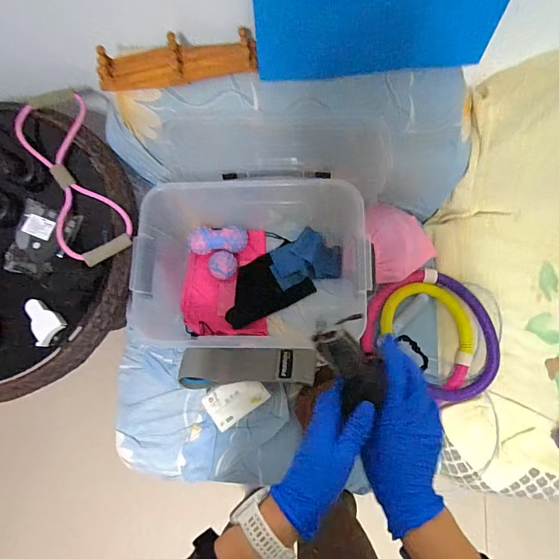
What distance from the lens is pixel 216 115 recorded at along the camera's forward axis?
734mm

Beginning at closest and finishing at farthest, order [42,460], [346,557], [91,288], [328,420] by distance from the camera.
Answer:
[328,420], [346,557], [91,288], [42,460]

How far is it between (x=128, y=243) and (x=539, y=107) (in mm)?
830

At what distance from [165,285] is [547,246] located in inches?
37.15

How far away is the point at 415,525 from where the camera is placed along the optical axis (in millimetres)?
345

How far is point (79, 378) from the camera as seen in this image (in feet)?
4.873

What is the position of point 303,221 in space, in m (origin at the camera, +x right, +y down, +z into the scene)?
(0.059, -0.145, 0.927)

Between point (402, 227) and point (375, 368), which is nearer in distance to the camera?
point (375, 368)

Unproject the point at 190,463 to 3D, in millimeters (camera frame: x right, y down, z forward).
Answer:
(-207, 430, 874)

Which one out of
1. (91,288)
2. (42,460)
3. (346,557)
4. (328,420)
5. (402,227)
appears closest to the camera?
(328,420)

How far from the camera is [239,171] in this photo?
0.838 meters

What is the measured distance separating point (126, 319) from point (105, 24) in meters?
1.637

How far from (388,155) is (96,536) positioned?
5.660 ft

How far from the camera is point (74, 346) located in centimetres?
73.1

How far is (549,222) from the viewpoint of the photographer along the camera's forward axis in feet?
3.030

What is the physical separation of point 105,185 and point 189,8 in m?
1.943

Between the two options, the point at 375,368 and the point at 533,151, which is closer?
the point at 375,368

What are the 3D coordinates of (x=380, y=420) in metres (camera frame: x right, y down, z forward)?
(0.100, 0.139, 0.370)

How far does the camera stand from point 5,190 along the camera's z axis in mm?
755

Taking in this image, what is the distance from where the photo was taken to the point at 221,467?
87.0 centimetres

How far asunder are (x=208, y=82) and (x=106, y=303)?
462 mm

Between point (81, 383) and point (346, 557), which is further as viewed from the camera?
point (81, 383)

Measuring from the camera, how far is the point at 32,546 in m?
1.358
